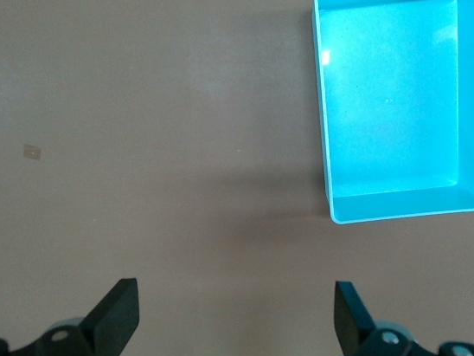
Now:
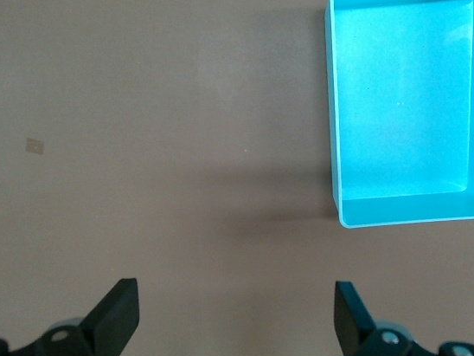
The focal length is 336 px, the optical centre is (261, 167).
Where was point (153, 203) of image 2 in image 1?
[149, 205]
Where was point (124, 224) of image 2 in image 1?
[121, 227]
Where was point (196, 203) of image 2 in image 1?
[191, 204]
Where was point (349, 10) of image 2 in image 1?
[335, 11]
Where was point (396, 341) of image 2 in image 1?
on the gripper
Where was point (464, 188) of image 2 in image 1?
[454, 182]
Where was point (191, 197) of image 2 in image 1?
[186, 198]
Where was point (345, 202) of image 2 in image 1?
[336, 199]
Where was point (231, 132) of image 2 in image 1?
[223, 133]
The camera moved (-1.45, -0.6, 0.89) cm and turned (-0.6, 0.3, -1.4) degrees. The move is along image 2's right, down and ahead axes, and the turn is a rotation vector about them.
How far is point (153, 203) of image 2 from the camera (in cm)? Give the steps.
Match in image 1: (149, 205)
Lens distortion: small
Without the rotation = (149, 205) rotated by (0.6, -0.3, 1.4) degrees = (146, 199)
Disparity in x = 146 - 153 = -7 px, too small to triangulate
Depth by eye ~ 55.6 cm
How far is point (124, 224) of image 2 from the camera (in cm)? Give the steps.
Match in image 1: (121, 227)
Lens distortion: small
Without the rotation = (121, 227) rotated by (0.6, -0.3, 1.4) degrees = (118, 220)
Disparity in x = 118 - 124 = -6 px, too small to triangulate
Depth by eye ~ 56.4 cm
